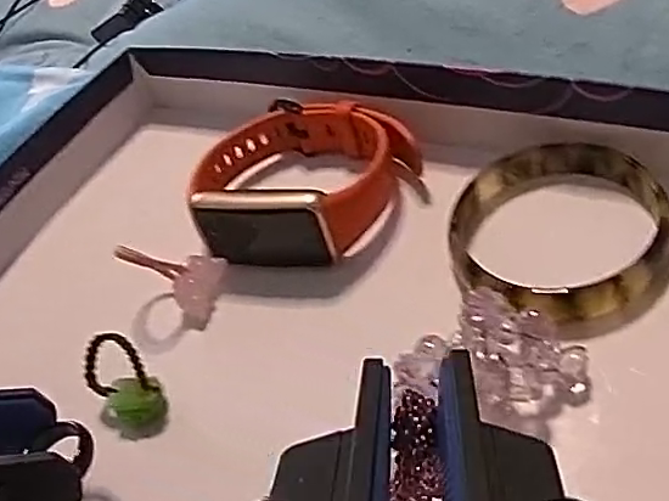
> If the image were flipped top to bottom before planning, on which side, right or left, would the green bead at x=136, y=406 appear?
left
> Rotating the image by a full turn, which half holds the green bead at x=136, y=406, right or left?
left
